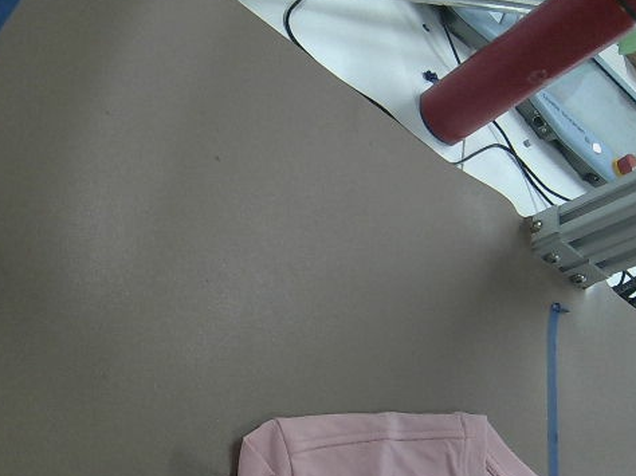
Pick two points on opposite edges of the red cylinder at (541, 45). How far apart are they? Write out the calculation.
True size: about 6.0 cm
Opposite edges: (522, 18), (561, 74)
Apparent size = sqrt((561 - 522)^2 + (74 - 18)^2) = 68 px
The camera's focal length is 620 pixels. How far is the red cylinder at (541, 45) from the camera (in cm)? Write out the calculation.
Distance from the camera = focal length * true size / apparent size = 620 * 6.0 / 68 = 54.7 cm
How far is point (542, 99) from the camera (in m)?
0.735
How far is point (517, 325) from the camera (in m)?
0.425
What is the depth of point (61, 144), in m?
0.278
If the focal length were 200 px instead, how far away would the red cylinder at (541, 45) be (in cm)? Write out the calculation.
Distance from the camera = focal length * true size / apparent size = 200 * 6.0 / 68 = 17.6 cm
